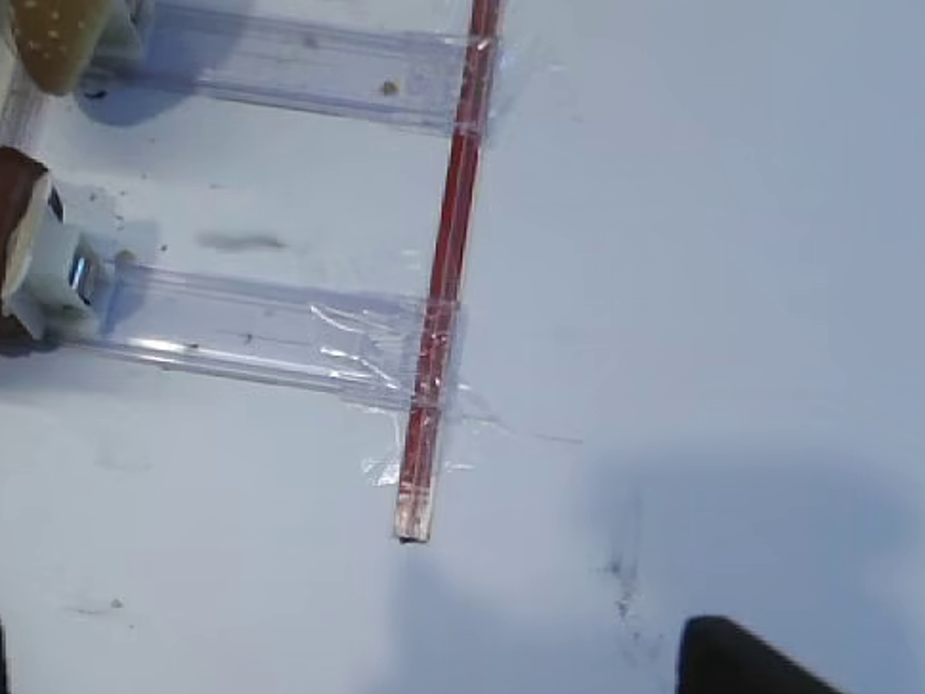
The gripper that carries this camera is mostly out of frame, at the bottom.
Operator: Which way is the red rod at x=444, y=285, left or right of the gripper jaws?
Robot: right
